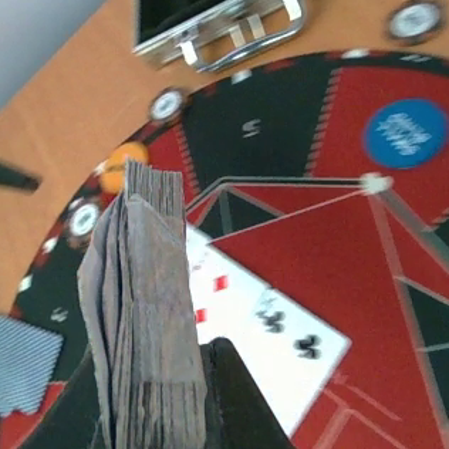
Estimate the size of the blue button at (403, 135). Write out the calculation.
True size ≈ 5.1 cm
Edges: (377, 162), (435, 104)
Size in the image = √((435 − 377)² + (162 − 104)²) = 82 px
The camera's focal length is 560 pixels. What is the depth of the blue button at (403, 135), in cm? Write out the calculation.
Distance = focal length × true size ÷ size in the image = 560 × 5.1 ÷ 82 = 34.8 cm
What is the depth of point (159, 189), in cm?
10.8
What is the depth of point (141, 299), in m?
0.085
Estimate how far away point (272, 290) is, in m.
0.359
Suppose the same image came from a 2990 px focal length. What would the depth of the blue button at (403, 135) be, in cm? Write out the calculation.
Distance = focal length × true size ÷ size in the image = 2990 × 5.1 ÷ 82 = 186.0 cm
